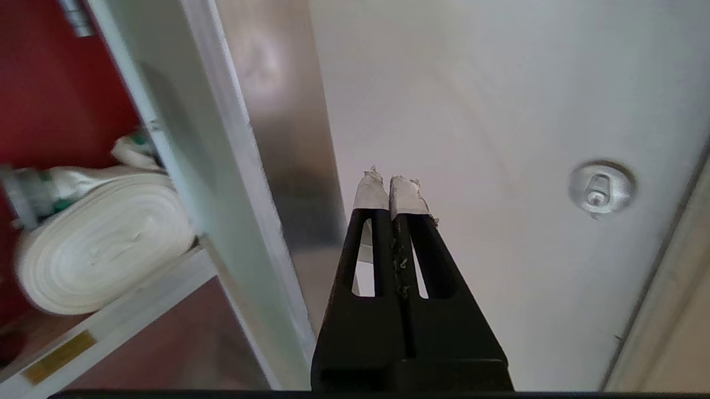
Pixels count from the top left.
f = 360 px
Query: dist the surface at (45, 147) to the surface at (180, 180)?
Result: ~0.230 meters.
Query: Who's farther from the camera here, the surface at (19, 117) or the surface at (108, 122)?
Result: The surface at (108, 122).
Query: Tell me the distance between the camera and the surface at (47, 262).
Result: ~0.551 meters.
